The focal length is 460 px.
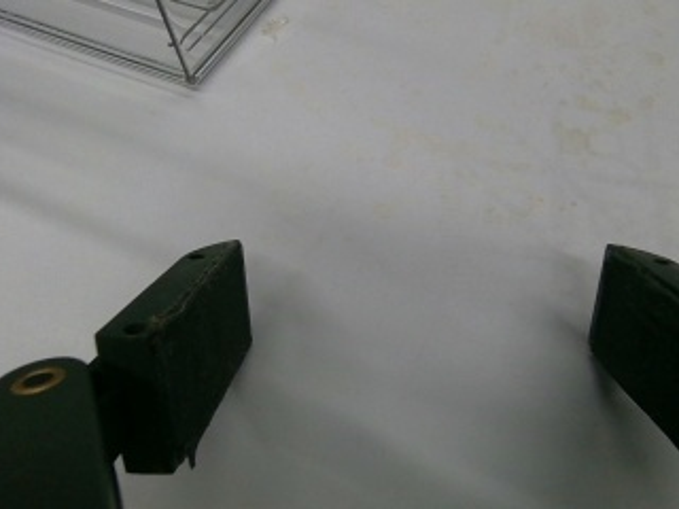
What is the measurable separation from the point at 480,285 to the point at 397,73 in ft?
0.247

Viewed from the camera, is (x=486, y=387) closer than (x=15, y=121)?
Yes

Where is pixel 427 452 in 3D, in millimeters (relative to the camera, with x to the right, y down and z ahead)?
(18, 41, 92)

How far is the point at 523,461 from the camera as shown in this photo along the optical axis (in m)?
0.091

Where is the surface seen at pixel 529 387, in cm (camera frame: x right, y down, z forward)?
(4.2, 2.9, 9.8)

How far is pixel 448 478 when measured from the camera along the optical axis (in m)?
0.090

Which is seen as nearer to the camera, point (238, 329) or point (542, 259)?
point (238, 329)

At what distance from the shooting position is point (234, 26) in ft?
0.491

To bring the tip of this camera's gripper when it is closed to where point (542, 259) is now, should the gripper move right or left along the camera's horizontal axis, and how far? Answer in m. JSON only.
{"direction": "right", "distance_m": 0.032}

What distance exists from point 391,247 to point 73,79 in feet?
0.362

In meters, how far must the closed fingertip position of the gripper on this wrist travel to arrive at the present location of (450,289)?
0.008

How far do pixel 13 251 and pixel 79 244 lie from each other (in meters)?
0.015

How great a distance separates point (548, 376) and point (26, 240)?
129 mm

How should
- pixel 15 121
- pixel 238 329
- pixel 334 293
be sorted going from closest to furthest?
pixel 238 329
pixel 334 293
pixel 15 121

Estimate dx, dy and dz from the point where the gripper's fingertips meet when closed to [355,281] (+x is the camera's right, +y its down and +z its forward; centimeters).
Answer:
(-1.5, -0.2, 0.0)

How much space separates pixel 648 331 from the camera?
0.072 meters

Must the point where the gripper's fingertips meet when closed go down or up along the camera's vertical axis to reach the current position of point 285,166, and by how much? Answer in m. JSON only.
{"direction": "up", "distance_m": 0.033}

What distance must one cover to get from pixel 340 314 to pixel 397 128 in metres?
0.059

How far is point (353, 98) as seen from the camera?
0.457ft

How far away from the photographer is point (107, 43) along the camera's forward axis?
153mm

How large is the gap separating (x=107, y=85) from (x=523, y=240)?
0.423ft

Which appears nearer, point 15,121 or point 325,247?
point 325,247

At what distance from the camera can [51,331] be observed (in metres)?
0.108

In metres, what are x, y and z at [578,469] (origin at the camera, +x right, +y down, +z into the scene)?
(0.049, 0.044, 0.089)

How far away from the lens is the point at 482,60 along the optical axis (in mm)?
146

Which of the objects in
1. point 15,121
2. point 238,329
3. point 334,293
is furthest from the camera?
point 15,121

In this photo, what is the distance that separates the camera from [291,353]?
0.340ft
